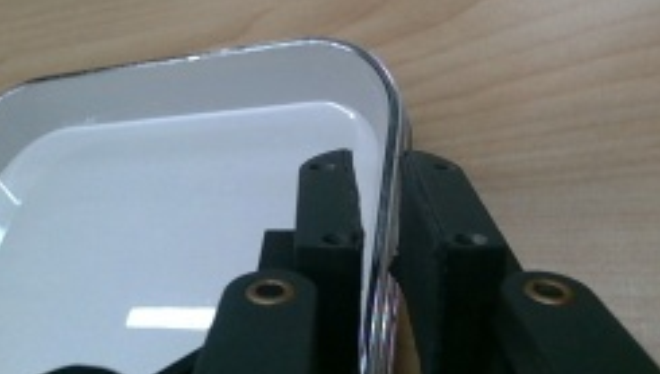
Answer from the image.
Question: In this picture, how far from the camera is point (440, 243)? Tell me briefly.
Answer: The distance from the camera to point (440, 243) is 7.3 cm.

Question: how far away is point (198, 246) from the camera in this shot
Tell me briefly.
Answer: In this image, the depth of point (198, 246) is roughly 16.8 cm.

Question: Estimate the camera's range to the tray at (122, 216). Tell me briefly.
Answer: The distance from the camera to the tray at (122, 216) is 18.3 cm.

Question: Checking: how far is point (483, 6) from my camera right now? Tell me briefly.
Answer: From the lens, point (483, 6) is about 18.4 cm away.

